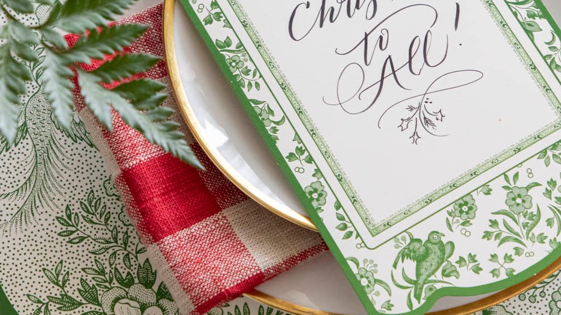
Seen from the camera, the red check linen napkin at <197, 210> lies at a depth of 21.2 in.
